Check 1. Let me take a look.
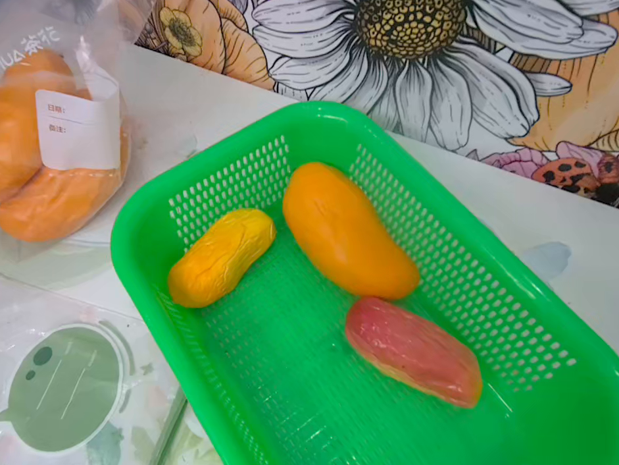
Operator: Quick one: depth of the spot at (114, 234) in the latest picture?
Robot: 35.2 cm
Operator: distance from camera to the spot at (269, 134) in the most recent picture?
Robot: 42.8 cm
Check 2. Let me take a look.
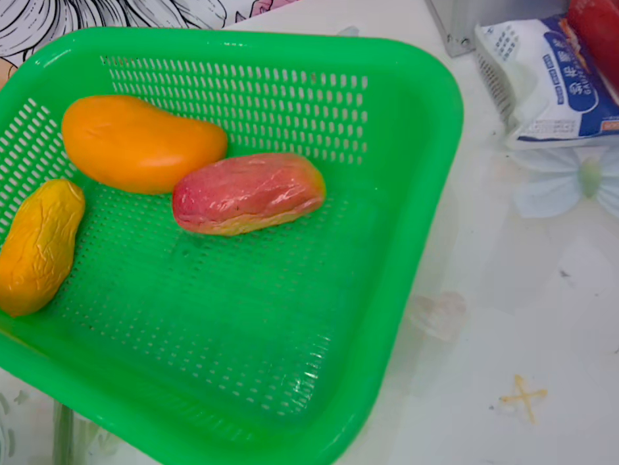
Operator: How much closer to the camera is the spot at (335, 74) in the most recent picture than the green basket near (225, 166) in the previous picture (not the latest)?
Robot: 10.1 cm
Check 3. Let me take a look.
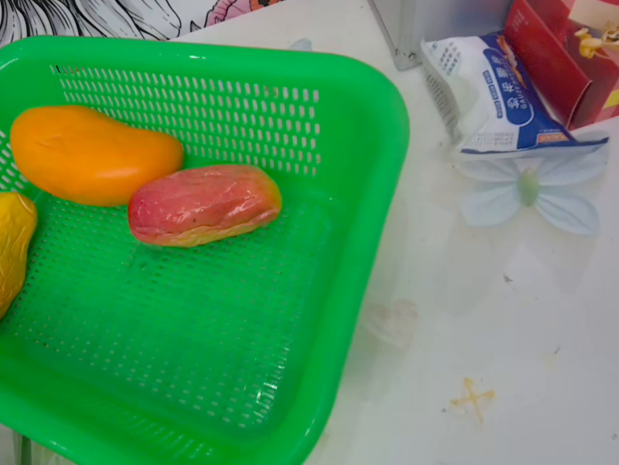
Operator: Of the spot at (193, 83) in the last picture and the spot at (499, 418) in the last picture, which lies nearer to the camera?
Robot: the spot at (499, 418) in the last picture
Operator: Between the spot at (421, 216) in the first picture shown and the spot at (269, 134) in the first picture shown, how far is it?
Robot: 15.6 cm
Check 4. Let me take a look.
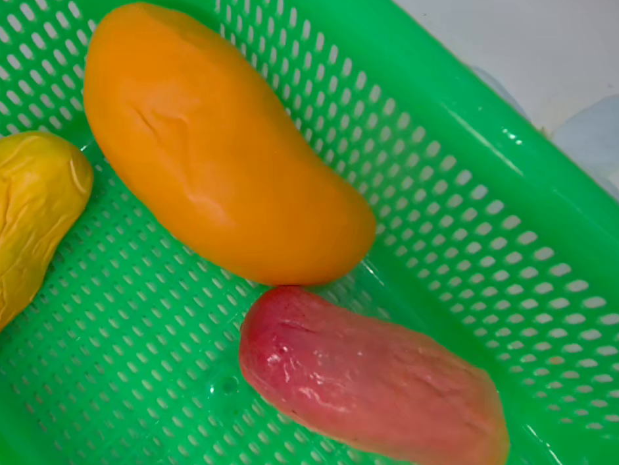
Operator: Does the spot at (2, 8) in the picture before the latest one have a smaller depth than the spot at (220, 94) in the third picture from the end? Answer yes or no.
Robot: no
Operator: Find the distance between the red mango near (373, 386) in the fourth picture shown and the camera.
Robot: 17.3 cm
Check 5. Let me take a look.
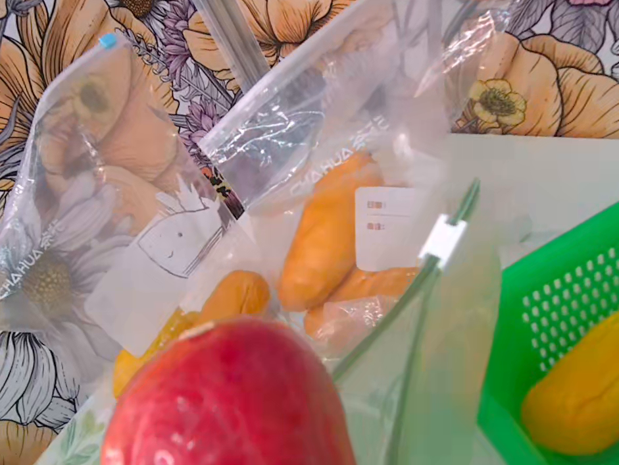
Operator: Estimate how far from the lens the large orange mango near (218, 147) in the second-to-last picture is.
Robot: 18.0 cm
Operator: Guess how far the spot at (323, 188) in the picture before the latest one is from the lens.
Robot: 19.6 cm
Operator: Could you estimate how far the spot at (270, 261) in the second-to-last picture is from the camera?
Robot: 19.3 cm
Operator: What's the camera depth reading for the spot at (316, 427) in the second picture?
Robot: 19.0 cm
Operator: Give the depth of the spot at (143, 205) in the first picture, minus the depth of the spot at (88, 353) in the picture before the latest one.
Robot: 16.2 cm
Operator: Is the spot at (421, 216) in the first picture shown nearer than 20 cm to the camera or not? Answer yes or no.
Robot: no
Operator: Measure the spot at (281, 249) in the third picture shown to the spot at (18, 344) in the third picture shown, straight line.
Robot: 22.3 cm
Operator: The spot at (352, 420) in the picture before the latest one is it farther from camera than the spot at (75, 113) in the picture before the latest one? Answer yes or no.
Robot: no
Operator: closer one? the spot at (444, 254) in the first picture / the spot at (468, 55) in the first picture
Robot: the spot at (444, 254) in the first picture
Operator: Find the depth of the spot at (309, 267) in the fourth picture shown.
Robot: 19.7 cm
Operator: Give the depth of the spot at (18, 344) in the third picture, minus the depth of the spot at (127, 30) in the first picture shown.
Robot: -6.6 cm
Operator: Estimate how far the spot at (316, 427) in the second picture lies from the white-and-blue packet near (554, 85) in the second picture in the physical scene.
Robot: 27.5 cm
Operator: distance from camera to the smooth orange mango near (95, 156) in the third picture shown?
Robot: 33.7 cm
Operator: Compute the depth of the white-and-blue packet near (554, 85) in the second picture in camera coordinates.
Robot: 33.6 cm
